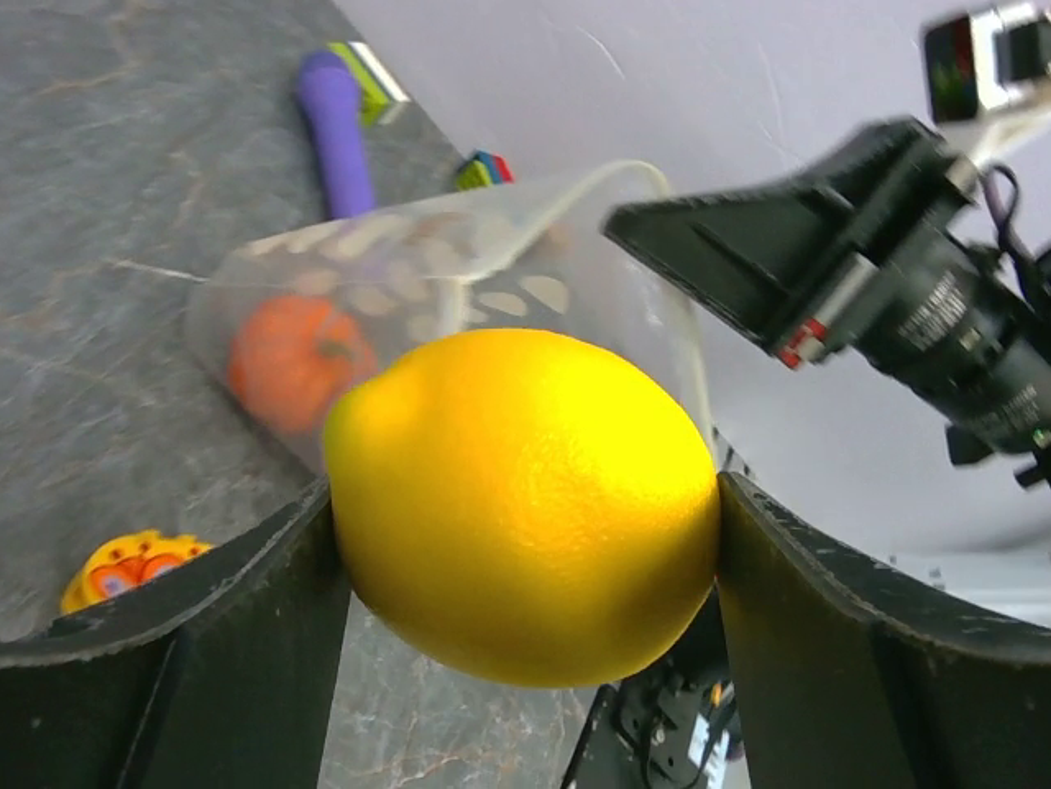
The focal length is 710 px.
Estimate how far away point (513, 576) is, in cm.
11.3
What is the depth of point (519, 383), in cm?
12.2
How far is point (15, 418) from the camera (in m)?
0.325
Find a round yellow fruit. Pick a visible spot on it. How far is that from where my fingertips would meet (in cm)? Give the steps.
Where the fingertips would meet: pixel (537, 485), depth: about 14.9 cm
Round yellow fruit: pixel (523, 464), depth: about 11.5 cm
Forward = object depth - fingertip depth = 11.5 - 14.9 = -3.4 cm
Right of the fingertips: about -0.2 cm
Down from the fingertips: about -0.8 cm
Distance = sqrt(forward^2 + right^2 + down^2) = sqrt((-3.4)^2 + (-0.2)^2 + (-0.8)^2) = 3.5 cm
